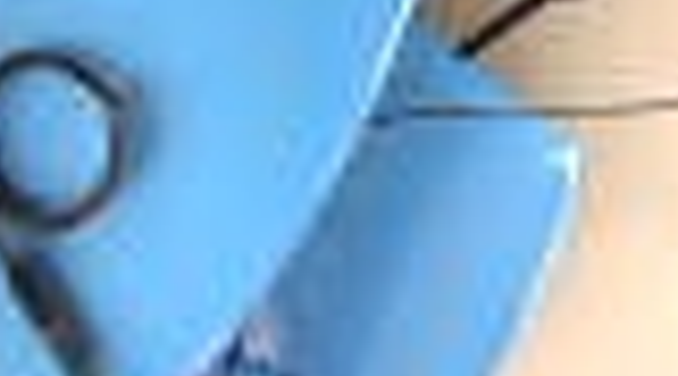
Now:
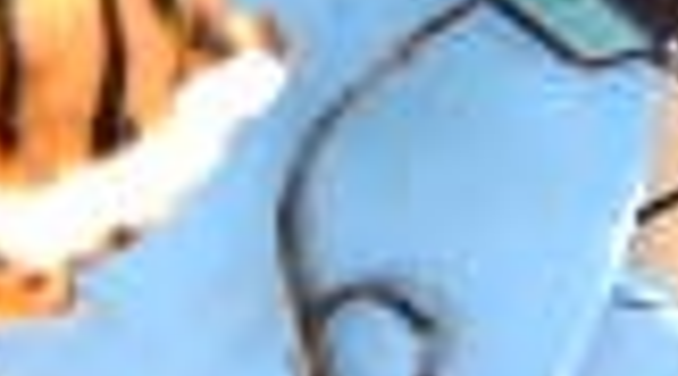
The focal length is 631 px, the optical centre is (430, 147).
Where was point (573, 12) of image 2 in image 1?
out of view
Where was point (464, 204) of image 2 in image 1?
out of view
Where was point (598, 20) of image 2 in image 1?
out of view
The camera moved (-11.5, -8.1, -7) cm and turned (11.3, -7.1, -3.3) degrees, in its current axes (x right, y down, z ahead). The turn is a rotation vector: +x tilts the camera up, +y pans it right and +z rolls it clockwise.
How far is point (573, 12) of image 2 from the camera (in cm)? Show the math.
Same point in image 1: out of view, so can't triangulate
Depth ≈ 39.0 cm
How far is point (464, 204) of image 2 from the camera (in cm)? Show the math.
Same point in image 1: out of view, so can't triangulate
Depth ≈ 40.5 cm
